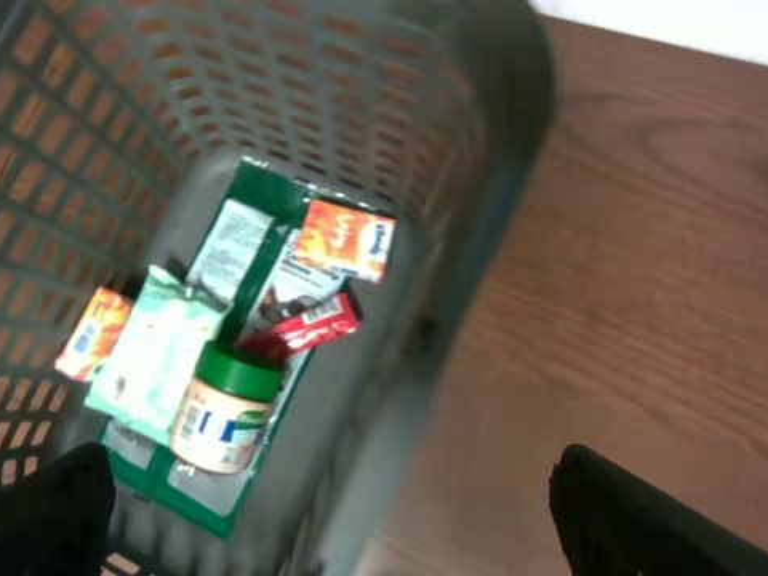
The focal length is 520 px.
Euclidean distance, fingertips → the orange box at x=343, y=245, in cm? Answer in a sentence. The orange box at x=343, y=245 is 34.9 cm away.
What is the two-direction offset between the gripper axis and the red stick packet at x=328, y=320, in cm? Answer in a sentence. The alignment correction needed for the red stick packet at x=328, y=320 in the gripper frame is 0.2 cm to the right and 14.1 cm down.
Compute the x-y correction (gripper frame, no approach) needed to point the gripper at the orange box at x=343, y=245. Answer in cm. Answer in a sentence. In the gripper's frame, pointing the fingers straight at the orange box at x=343, y=245 calls for a shift of 1.4 cm to the right and 8.8 cm down.
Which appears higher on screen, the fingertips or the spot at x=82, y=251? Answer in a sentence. In the image, the spot at x=82, y=251 appears higher than the fingertips.
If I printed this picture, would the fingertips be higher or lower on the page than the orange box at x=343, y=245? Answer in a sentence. In the picture, the fingertips appear lower than the orange box at x=343, y=245.
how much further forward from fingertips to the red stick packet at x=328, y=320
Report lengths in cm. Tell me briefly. 30.4 cm along the approach axis.
